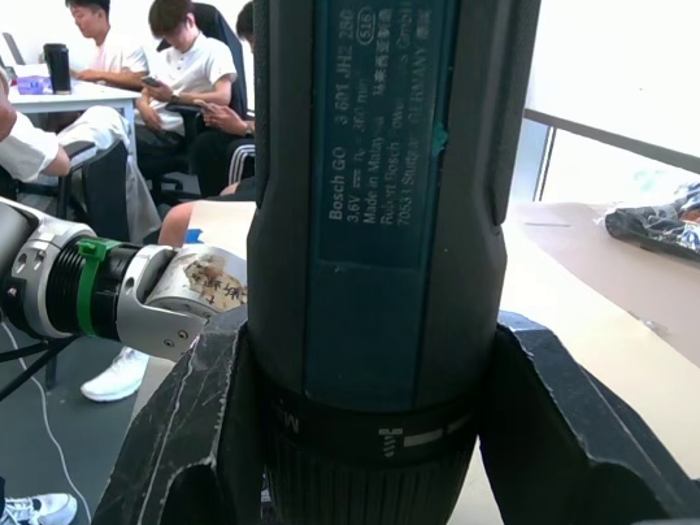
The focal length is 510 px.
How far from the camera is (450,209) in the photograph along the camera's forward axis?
0.06 metres

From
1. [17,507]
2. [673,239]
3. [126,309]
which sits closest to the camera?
[126,309]

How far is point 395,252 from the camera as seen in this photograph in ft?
0.20

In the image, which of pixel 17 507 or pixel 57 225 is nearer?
pixel 57 225

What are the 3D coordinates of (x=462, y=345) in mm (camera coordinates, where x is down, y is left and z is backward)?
(11, -15, -70)

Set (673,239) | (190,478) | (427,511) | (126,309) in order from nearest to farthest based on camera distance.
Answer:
(190,478) < (427,511) < (126,309) < (673,239)

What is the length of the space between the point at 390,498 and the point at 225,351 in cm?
3.4

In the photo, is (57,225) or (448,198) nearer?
(448,198)

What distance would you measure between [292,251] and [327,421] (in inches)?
0.99

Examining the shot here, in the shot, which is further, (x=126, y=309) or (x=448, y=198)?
(x=126, y=309)

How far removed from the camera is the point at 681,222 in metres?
0.59

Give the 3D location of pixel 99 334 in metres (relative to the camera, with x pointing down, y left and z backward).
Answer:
(0.039, 0.134, -0.266)

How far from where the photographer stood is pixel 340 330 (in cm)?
6.6

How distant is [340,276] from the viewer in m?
0.06

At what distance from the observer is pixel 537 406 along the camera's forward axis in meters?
0.07

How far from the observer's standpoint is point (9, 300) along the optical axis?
0.26 metres

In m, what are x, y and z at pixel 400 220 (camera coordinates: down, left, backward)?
(-0.005, -0.006, -0.061)

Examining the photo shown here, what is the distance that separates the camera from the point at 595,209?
76.4cm

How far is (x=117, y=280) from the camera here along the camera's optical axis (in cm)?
25.6

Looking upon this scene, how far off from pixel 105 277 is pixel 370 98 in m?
0.24

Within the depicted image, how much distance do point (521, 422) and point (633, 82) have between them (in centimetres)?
125.4

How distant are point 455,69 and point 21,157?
137.4 centimetres

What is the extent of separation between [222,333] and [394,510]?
0.04m
